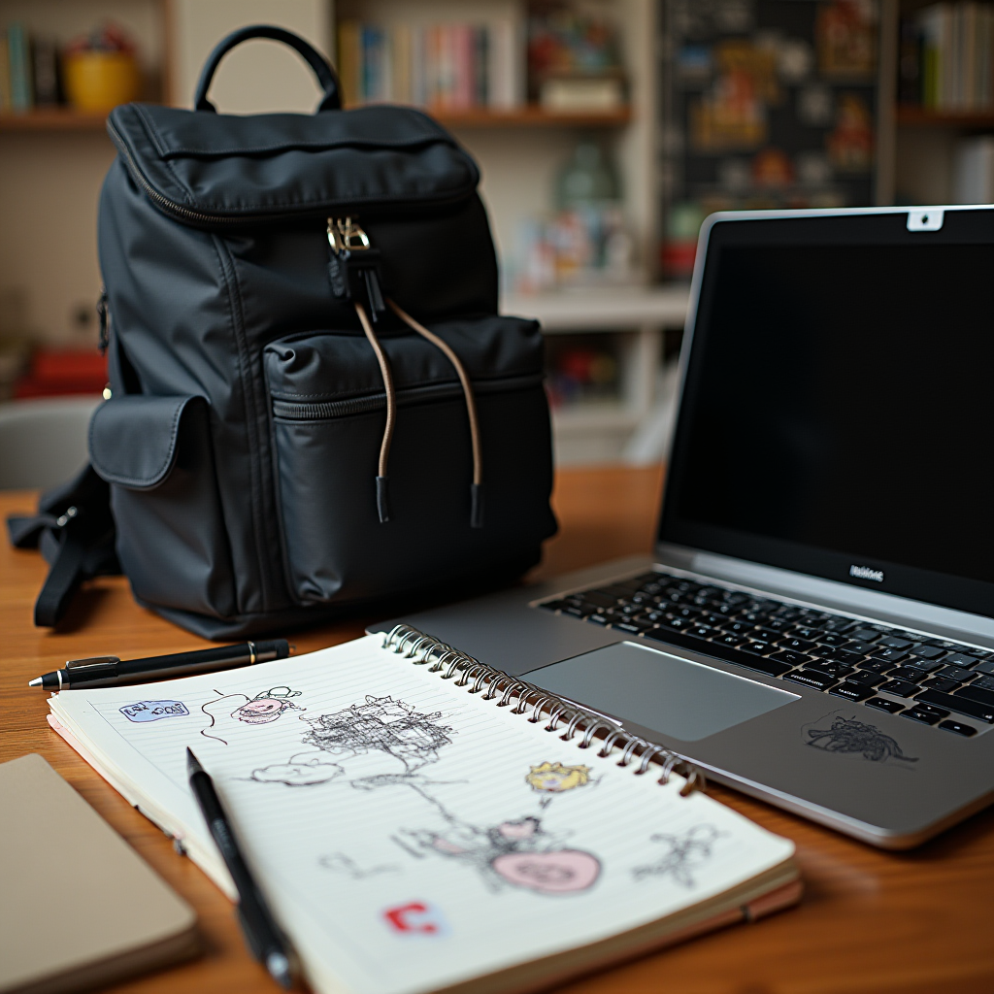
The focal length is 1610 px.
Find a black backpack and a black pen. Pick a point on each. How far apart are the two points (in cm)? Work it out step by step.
Black backpack: pixel (299, 369), depth ≈ 94.8 cm
Black pen: pixel (159, 666), depth ≈ 91.4 cm
Difference in the image plane ≈ 18.7 cm
Depth difference = 94.8 - 91.4 = 3.4 cm
Distance = √(difference in the image plane² + depth difference²) = √(18.7² + 3.4²) = 19.0 cm
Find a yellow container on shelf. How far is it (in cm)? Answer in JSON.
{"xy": [100, 80], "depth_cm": 248.5}
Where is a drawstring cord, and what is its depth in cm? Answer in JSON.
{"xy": [391, 413], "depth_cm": 96.7}
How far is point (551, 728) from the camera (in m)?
0.818
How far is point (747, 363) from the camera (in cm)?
108.8
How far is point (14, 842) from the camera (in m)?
0.741
